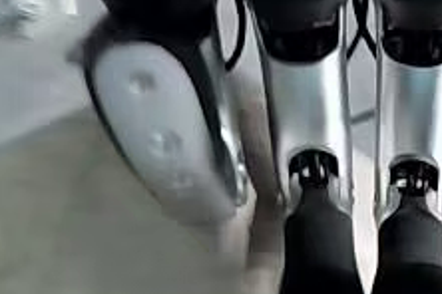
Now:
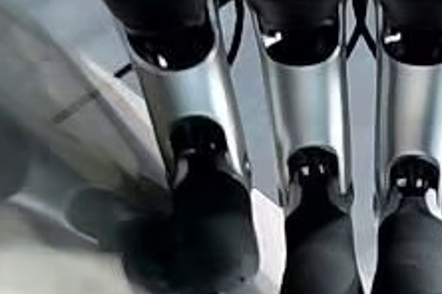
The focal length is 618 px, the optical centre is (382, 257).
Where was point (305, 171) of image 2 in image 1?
on the gripper
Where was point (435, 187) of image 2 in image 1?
on the gripper
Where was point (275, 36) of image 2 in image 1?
on the gripper
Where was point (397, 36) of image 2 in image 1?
on the gripper
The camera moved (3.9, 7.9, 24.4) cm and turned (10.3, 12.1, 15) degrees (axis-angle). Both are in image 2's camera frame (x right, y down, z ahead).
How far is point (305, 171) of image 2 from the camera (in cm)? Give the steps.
Match in image 1: it moves with the camera, so can't triangulate
Depth by eye ≈ 13.6 cm
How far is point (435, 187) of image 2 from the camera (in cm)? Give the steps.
Match in image 1: it moves with the camera, so can't triangulate
Depth by eye ≈ 13.5 cm
